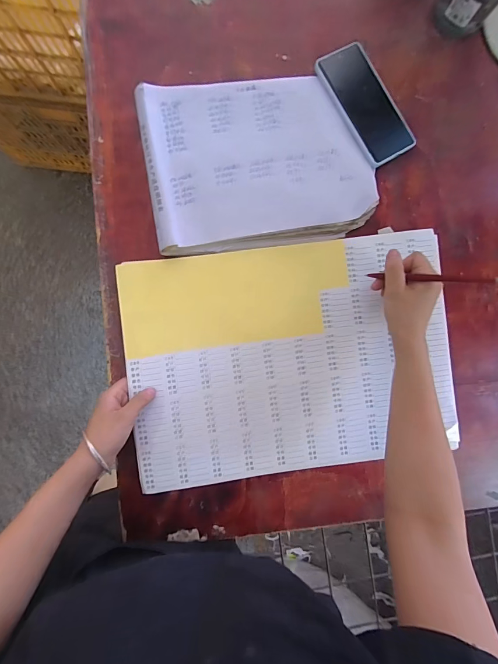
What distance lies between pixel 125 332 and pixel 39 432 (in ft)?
3.50

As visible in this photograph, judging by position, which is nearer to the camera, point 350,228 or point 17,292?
point 350,228

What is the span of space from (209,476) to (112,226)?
0.37m

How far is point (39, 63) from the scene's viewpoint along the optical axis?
0.74 metres

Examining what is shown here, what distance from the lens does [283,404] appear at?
45.0 cm

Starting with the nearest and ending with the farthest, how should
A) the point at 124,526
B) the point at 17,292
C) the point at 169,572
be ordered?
1. the point at 169,572
2. the point at 124,526
3. the point at 17,292

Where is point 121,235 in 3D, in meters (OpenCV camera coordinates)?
(-0.174, -0.131, 0.440)

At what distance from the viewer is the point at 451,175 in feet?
1.56

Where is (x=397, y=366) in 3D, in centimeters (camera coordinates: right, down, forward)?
(18.2, 4.2, 39.3)

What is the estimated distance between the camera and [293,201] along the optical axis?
1.442 ft

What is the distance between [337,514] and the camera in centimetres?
45.6

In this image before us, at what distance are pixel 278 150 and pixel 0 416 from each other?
1332 millimetres

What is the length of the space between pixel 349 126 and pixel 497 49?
0.27 meters

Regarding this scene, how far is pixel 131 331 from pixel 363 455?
0.36 metres

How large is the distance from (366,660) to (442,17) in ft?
2.36

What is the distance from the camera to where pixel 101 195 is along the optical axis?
441 mm

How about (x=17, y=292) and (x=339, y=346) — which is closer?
(x=339, y=346)

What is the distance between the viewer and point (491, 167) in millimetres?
477

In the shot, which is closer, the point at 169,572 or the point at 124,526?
the point at 169,572

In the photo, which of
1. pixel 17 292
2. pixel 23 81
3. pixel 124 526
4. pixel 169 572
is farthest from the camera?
pixel 17 292

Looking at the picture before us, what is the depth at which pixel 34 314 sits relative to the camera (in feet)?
3.94

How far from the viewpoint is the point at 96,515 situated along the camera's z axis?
505 mm

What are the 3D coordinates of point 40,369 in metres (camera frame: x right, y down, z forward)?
(-0.774, 0.140, 1.201)
